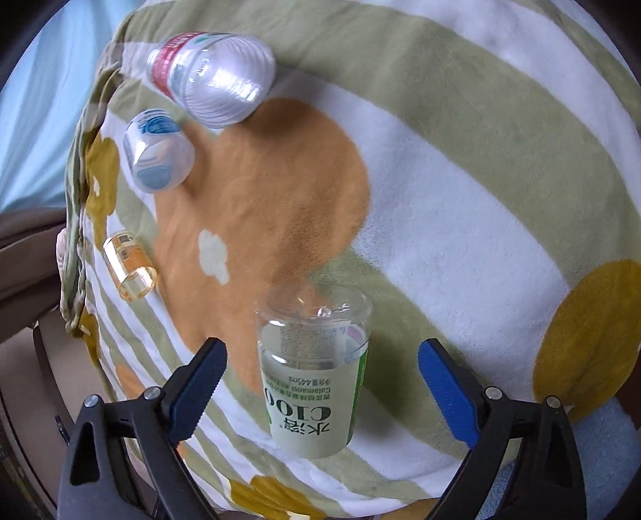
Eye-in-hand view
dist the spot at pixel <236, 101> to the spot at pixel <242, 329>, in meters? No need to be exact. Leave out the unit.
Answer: 0.18
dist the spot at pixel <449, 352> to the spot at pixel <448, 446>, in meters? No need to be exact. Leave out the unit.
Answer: 0.10
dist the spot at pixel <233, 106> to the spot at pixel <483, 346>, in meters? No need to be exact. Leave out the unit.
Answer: 0.20
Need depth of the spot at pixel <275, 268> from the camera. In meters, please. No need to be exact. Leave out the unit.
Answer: 0.17
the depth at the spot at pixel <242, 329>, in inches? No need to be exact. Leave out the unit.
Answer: 8
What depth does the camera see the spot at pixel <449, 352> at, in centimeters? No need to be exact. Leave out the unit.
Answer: 13
